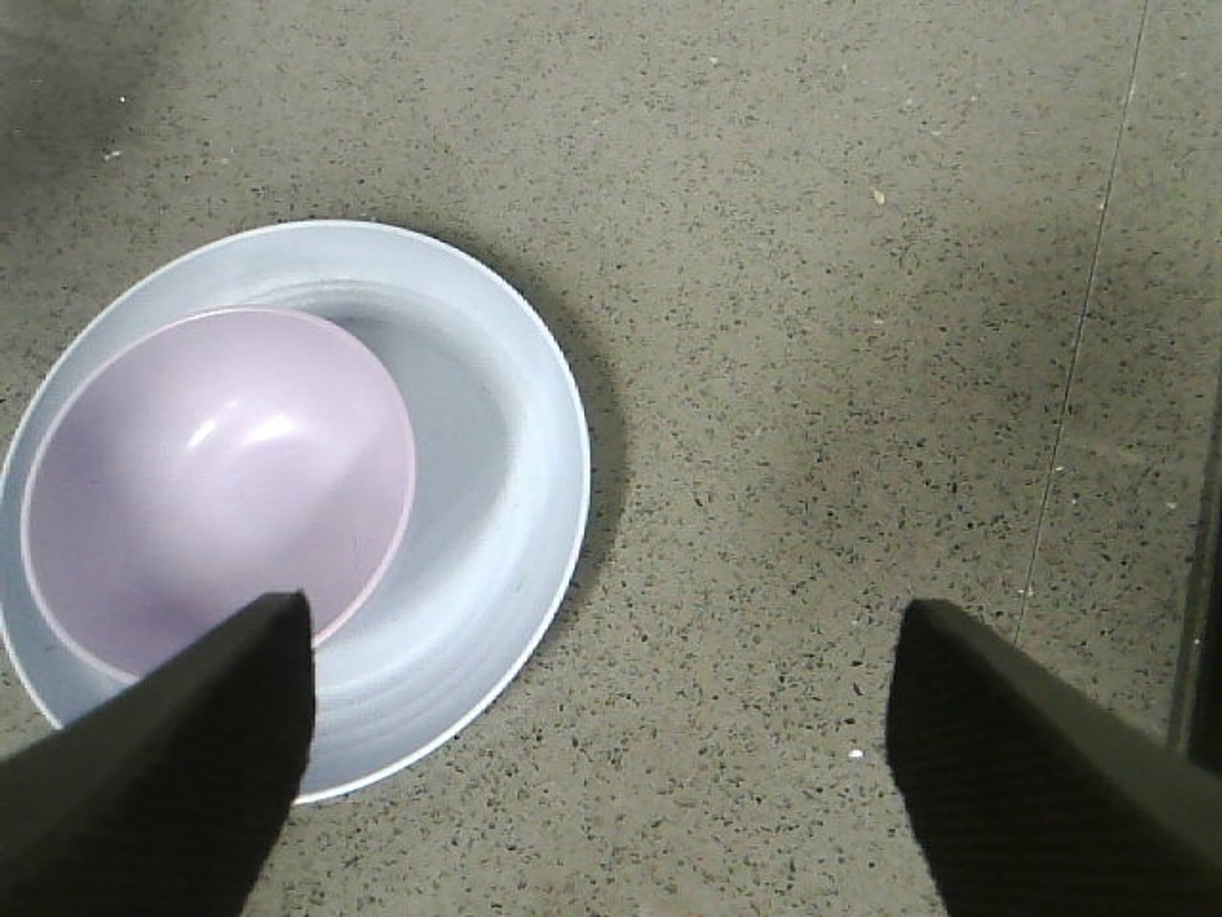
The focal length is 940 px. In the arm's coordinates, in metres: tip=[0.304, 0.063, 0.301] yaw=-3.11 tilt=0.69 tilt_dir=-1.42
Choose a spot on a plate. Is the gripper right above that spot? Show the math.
Plate: at (464, 602)
Where the gripper would land: (661, 712)
Error right in the picture ≈ -0.073 m
Error up in the picture ≈ 0.038 m
Picture right, in the arm's axes = (cos(yaw), sin(yaw)) = (cos(-3.11), sin(-3.11)) = (-1.000, -0.032)
Picture up, in the arm's axes = (-sin(yaw), cos(yaw)) = (0.032, -1.000)
Move = error right × picture right + error up × picture up = -0.073 × (-1.000, -0.032) + 0.038 × (0.032, -1.000) = (0.074, -0.036) m
Target = tip + move = (0.304, 0.063) + (0.074, -0.036) = (0.378, 0.027) m
Length of the move = √(0.074² + (-0.036)²) = 0.082 m
Lined up (within 0.02 m)? 0.082 ≥ 0.02, so no
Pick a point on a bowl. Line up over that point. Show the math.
Bowl: at (226, 463)
Where the gripper would land: (661, 712)
Error right in the picture ≈ -0.173 m
Error up in the picture ≈ 0.094 m
Picture right, in the arm's axes = (cos(yaw), sin(yaw)) = (cos(-3.11), sin(-3.11)) = (-1.000, -0.032)
Picture up, in the arm's axes = (-sin(yaw), cos(yaw)) = (0.032, -1.000)
Move = error right × picture right + error up × picture up = -0.173 × (-1.000, -0.032) + 0.094 × (0.032, -1.000) = (0.176, -0.088) m
Target = tip + move = (0.304, 0.063) + (0.176, -0.088) = (0.480, -0.025) m
Length of the move = √(0.176² + (-0.088)²) = 0.197 m
Lined up already (within 0.02 m)? 0.197 ≥ 0.02, so no
